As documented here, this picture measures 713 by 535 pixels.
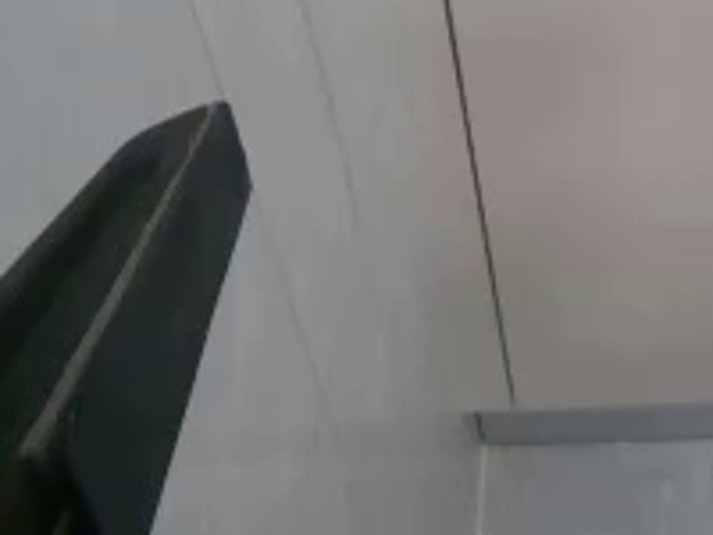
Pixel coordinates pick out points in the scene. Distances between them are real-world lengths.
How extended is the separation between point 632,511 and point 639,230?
260 millimetres

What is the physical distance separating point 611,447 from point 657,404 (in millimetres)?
64

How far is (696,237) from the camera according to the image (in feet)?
2.06

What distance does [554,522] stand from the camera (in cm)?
80.8

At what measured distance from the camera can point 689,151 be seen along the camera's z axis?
57.9 cm

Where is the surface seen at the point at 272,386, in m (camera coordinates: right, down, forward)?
(-0.025, 0.039, 0.399)

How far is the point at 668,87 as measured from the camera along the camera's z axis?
0.55 m

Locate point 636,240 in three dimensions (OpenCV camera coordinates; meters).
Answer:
(0.156, -0.014, 0.635)

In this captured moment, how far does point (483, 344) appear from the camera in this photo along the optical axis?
2.383ft

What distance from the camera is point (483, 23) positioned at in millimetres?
540

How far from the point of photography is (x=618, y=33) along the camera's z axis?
53.2 centimetres

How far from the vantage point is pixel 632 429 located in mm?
810

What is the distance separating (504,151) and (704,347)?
0.21 meters

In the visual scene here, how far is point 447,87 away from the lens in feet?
1.91

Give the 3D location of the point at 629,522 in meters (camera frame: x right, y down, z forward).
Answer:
(0.189, 0.176, 0.797)
